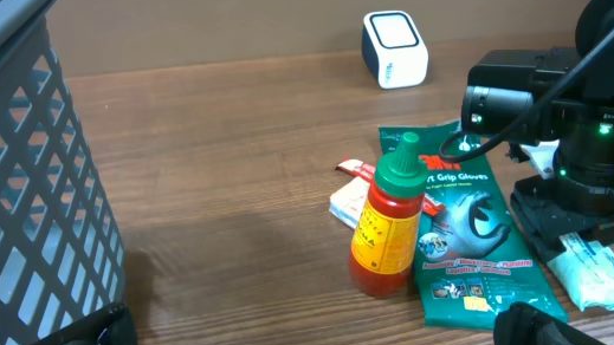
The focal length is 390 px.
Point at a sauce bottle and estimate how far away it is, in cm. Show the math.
Position in the image: (385, 238)
Edges: (363, 208), (419, 219)
Apparent span = sqrt((419 - 363)^2 + (219 - 208)^2) = 57 px
Real span: about 4.6 cm
Depth = focal length * real span / apparent span = 390 * 4.6 / 57 = 31.5 cm
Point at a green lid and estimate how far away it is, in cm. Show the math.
Position in the image: (400, 169)
Edges: (401, 138), (401, 197)
Apparent span = 197 - 138 = 59 px
Real span: about 4.4 cm
Depth = focal length * real span / apparent span = 390 * 4.4 / 59 = 29.1 cm
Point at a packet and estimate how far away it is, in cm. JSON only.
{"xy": [479, 274], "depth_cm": 38.5}
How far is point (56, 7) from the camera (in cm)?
59.4
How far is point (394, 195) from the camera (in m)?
0.291
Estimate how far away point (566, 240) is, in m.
0.377
